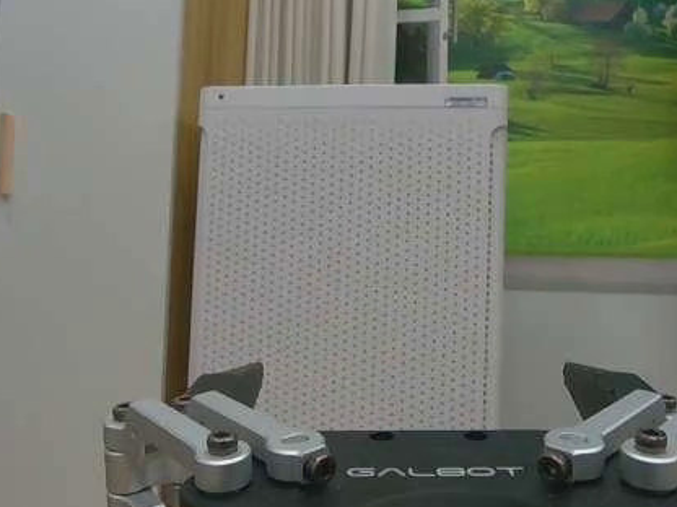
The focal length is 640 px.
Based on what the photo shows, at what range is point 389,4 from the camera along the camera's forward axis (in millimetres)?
1533

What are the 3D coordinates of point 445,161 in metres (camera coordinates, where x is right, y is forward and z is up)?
(0.182, 1.075, 0.156)

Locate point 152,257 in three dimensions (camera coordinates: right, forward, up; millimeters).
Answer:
(-345, 1219, -8)

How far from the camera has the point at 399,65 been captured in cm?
162.1

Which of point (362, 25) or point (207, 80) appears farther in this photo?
point (362, 25)

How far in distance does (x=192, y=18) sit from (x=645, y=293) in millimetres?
1185

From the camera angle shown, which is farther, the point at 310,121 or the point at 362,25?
the point at 362,25

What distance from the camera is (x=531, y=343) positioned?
1.542m

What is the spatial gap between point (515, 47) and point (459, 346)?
867mm

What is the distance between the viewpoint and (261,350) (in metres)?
1.139

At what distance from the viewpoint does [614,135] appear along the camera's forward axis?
1502mm

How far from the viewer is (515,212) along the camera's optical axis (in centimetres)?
155.3

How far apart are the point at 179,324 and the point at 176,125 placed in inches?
14.79

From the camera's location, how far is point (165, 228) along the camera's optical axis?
121.4cm

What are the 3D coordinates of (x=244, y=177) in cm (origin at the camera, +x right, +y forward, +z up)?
(-16.5, 115.4, 13.5)

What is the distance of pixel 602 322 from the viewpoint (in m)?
1.505

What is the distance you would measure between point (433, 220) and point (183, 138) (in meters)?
0.510

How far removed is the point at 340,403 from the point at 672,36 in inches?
46.45

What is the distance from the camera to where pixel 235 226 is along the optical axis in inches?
45.55

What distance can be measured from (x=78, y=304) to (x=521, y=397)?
101.7cm

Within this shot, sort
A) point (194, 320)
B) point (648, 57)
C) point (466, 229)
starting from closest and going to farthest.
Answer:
point (466, 229)
point (194, 320)
point (648, 57)

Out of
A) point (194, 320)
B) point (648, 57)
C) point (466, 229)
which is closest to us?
point (466, 229)

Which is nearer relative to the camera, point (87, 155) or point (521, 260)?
point (87, 155)
